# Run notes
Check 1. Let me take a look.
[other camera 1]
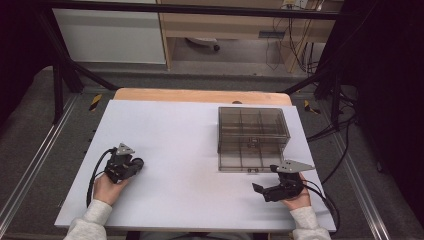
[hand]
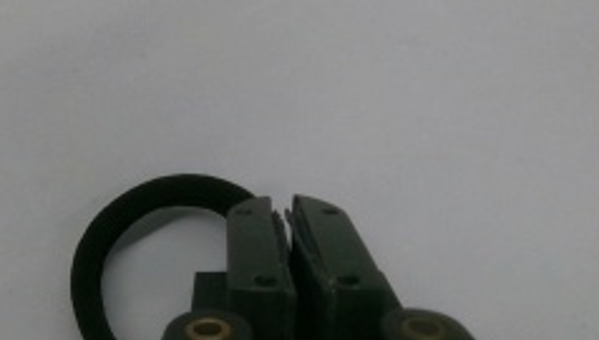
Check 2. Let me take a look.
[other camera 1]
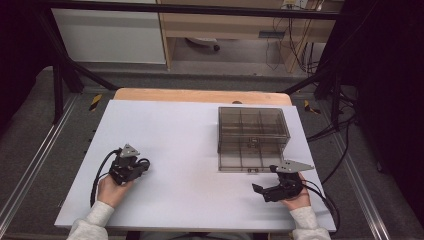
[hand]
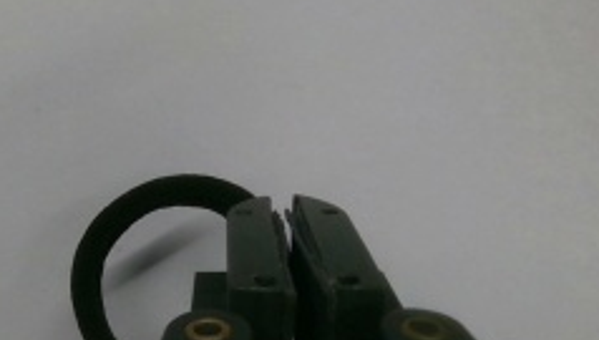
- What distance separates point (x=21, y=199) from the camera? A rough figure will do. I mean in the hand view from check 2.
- approximately 129 mm
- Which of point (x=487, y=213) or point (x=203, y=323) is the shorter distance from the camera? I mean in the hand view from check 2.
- point (x=203, y=323)
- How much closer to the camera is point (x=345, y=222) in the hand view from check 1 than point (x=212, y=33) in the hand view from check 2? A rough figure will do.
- 72 mm
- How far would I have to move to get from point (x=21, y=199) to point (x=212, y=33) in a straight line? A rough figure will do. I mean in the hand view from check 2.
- approximately 73 mm
